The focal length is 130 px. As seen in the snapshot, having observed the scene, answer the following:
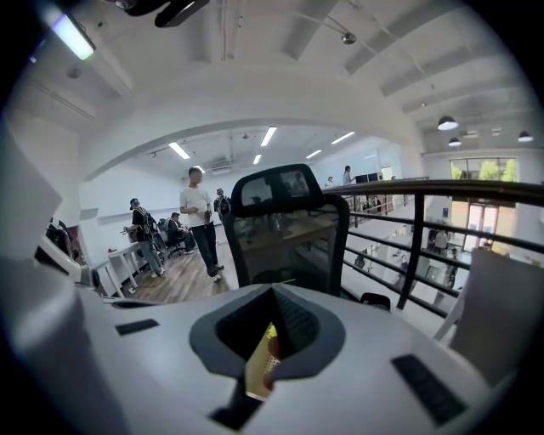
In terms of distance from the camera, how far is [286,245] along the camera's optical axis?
480 millimetres

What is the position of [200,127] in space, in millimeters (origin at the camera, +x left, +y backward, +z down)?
(916, -1263, -1157)

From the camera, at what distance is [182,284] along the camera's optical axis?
5.281ft

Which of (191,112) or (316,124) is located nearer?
(191,112)

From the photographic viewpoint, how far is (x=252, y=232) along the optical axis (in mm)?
515

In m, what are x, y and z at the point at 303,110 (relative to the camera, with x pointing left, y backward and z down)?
(-0.472, -1.619, -1.700)

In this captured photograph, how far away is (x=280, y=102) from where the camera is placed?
1.493 meters

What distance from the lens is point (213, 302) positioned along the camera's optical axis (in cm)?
6.6

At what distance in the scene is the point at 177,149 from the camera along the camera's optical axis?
8.231 ft

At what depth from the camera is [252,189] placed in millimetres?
464

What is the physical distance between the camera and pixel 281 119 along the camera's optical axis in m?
1.555

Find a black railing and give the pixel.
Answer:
[416,243]

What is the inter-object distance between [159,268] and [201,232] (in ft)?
4.453

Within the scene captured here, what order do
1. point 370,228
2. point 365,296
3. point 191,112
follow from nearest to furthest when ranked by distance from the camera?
1. point 365,296
2. point 191,112
3. point 370,228

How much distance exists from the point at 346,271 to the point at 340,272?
1.112m

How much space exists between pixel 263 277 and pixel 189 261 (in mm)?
2750

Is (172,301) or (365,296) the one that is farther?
(172,301)

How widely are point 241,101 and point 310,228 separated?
76.50 inches
